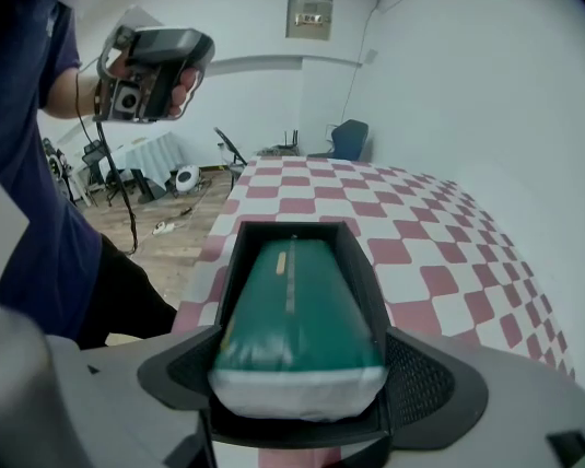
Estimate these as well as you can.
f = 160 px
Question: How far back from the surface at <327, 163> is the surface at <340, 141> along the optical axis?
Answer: 103.2 centimeters.

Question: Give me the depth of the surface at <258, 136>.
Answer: 203.3 centimeters.

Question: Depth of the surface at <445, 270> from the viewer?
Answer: 24.8 centimeters.

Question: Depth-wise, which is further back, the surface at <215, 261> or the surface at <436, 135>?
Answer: The surface at <436, 135>.

